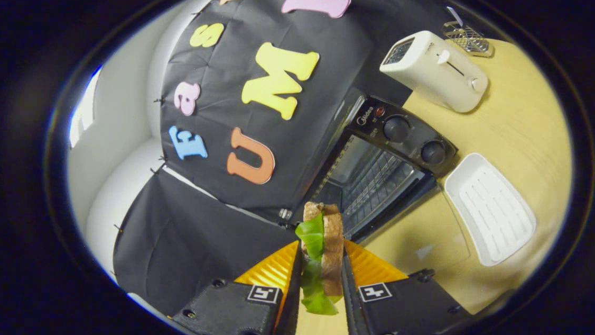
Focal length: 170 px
Tell me the distance between the camera and the sandwich near (322, 249). Answer in centimeters. A rough figure will do.
11 cm or so.
How far back from the spot at pixel (333, 224) is the spot at pixel (227, 69) along the optical axis? Answer in centimeters. A rough figure will do.
Around 53 cm deeper.
From where this photo was taken, how far away is the spot at pixel (198, 231)? Answer in centimeters. A rough figure will do.
Looks like 100 cm.
Is the spot at pixel (227, 173) farther from the camera than the spot at pixel (365, 223)? (yes/no)
Yes
Depth reading at the spot at pixel (289, 83)? Answer in centimeters. A rough figure will do.
63 cm or so.
How far does the camera sit from the spot at pixel (182, 247)? Answer in centimeters. A rough figure will do.
Maybe 97 cm.
Compute the norm of the vector from the sandwich near (322, 249) to the spot at pixel (289, 83). Answer in centimeters. A rough figure will do.
Looks like 69 cm.
